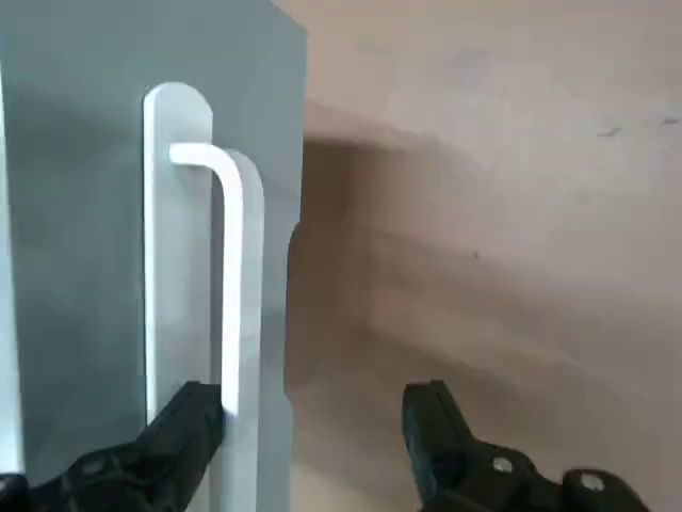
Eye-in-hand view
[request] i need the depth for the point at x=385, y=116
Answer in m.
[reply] That's 0.368 m.
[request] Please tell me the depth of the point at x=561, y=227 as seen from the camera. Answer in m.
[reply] 0.320 m or so.
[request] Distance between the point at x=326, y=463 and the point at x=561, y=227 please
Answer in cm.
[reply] Roughly 33.0 cm.
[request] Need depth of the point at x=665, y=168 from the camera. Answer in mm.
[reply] Around 288 mm.
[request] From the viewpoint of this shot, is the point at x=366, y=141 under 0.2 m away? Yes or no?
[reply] no
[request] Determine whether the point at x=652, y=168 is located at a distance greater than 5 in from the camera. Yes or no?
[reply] yes
